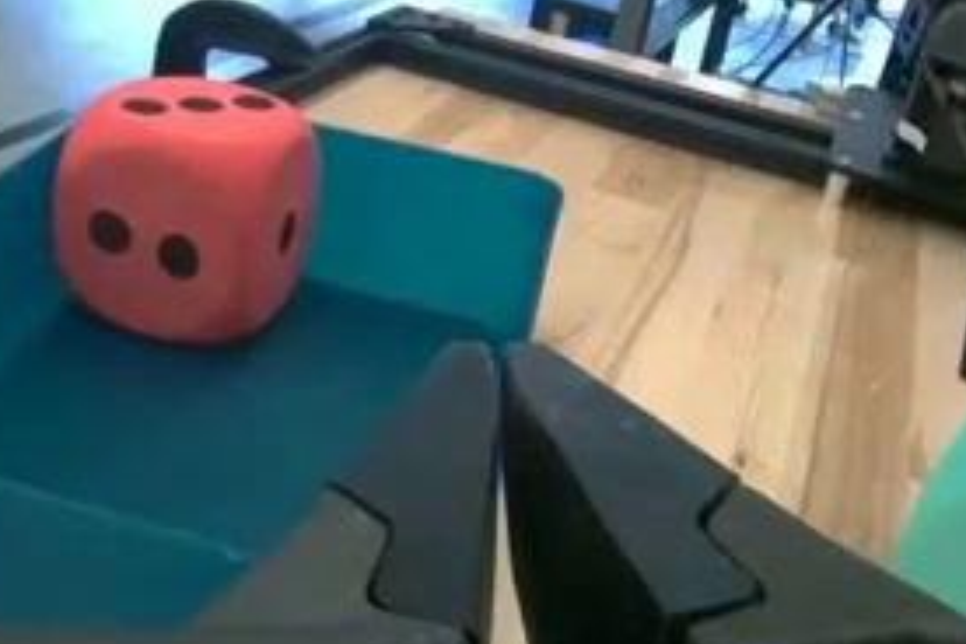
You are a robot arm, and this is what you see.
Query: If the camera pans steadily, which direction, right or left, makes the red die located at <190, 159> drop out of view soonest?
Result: Right
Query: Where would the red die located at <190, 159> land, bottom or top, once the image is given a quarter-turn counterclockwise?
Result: Bottom
